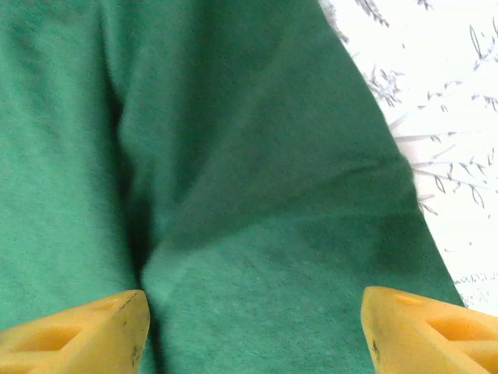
After a 0.64 inches push forward along its pointing axis, is the end effector still shy of the green cloth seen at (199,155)?

Yes

How much do the fingers need to go left or right to get in line with the green cloth? I need it in inches. Tell me briefly.

Estimate: 0.8 inches left.

